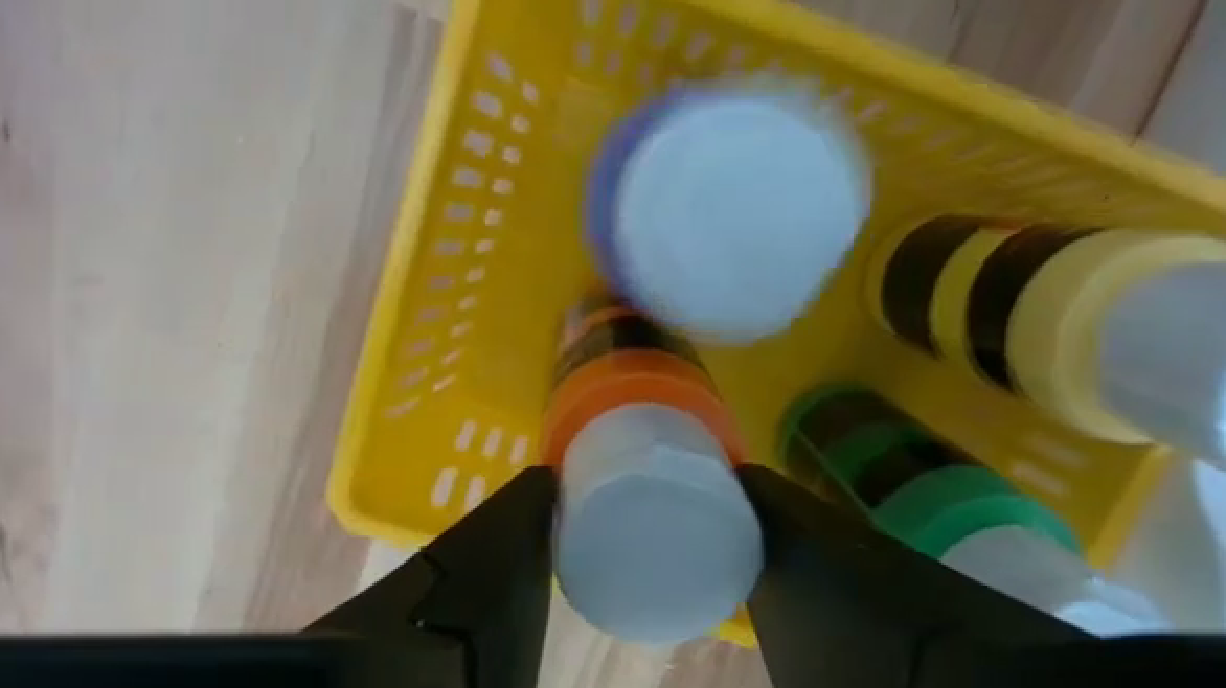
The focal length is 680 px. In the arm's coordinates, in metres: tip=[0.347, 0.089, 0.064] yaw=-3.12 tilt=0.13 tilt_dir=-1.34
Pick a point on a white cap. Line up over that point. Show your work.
White cap: at (657, 544)
Going straight down, the gripper lands at: (652, 501)
Error right in the picture ≈ 0.000 m
Error up in the picture ≈ 0.004 m
Picture right, in the arm's axes = (cos(yaw), sin(yaw)) = (cos(-3.12), sin(-3.12)) = (-1.000, -0.022)
Picture up, in the arm's axes = (-sin(yaw), cos(yaw)) = (0.022, -1.000)
Move = error right × picture right + error up × picture up = 0.000 × (-1.000, -0.022) + 0.004 × (0.022, -1.000) = (0.000, -0.004) m
Goal = tip + move = (0.347, 0.089) + (0.000, -0.004) = (0.347, 0.085) m
Length of the move = √(0.000² + (-0.004)²) = 0.004 m
Lined up already (within 0.02 m)? 0.004 < 0.02, so yes
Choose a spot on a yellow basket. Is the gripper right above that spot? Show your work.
Yellow basket: at (551, 65)
Going straight down, the gripper lands at: (652, 501)
Error right in the picture ≈ -0.019 m
Error up in the picture ≈ 0.078 m
Picture right, in the arm's axes = (cos(yaw), sin(yaw)) = (cos(-3.12), sin(-3.12)) = (-1.000, -0.022)
Picture up, in the arm's axes = (-sin(yaw), cos(yaw)) = (0.022, -1.000)
Move = error right × picture right + error up × picture up = -0.019 × (-1.000, -0.022) + 0.078 × (0.022, -1.000) = (0.021, -0.078) m
Goal = tip + move = (0.347, 0.089) + (0.021, -0.078) = (0.368, 0.011) m
Length of the move = √(0.021² + (-0.078)²) = 0.081 m
Lined up (within 0.02 m)? 0.081 ≥ 0.02, so no
